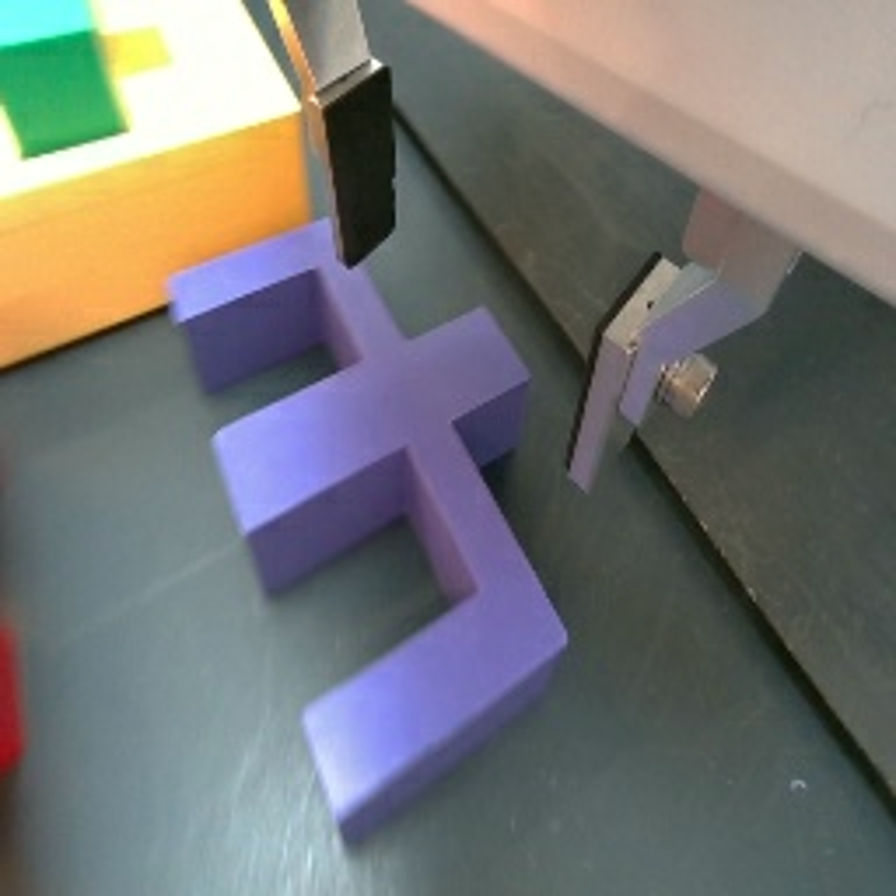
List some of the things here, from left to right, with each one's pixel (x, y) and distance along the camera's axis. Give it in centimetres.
1. green block: [57, 92], 18.4 cm
2. yellow wooden box: [208, 166], 20.8 cm
3. purple plastic block: [407, 428], 17.4 cm

